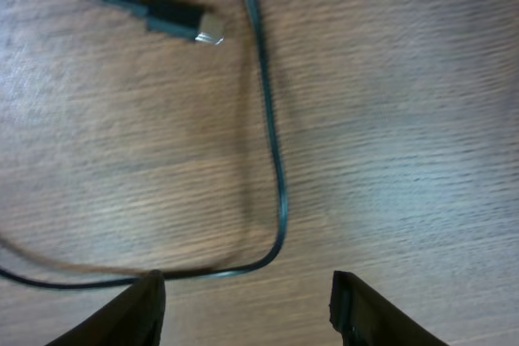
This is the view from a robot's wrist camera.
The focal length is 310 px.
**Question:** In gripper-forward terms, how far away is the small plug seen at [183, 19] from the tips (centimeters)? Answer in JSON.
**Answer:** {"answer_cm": 3.4}

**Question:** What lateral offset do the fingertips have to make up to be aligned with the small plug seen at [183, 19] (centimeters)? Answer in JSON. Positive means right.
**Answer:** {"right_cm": -2.2}

